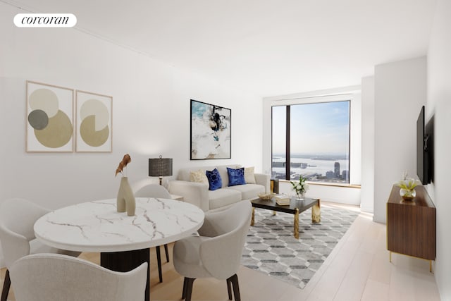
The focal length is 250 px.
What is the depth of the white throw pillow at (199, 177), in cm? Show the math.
Opposite edges: (189, 177), (207, 177)
True size ≈ 29.7 cm
Size in the image = 207 - 189 = 18 px
Depth = focal length × true size / size in the image = 250 × 29.7 / 18 = 412.5 cm
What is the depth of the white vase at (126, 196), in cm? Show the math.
Opposite edges: (127, 177), (127, 215)
True size ≈ 25.7 cm
Size in the image = 215 - 177 = 38 px
Depth = focal length × true size / size in the image = 250 × 25.7 / 38 = 169.1 cm
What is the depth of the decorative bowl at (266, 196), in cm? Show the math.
Opposite edges: (258, 197), (274, 196)
True size ≈ 25.3 cm
Size in the image = √((274 - 258)² + (197 - 196)²) = 16 px
Depth = focal length × true size / size in the image = 250 × 25.3 / 16 = 395.3 cm
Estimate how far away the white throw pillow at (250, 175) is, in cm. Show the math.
Opposite edges: (249, 166), (250, 183)
True size ≈ 37.2 cm
Size in the image = √((250 - 249)² + (183 - 166)²) = 17 px
Depth = focal length × true size / size in the image = 250 × 37.2 / 17 = 547.1 cm
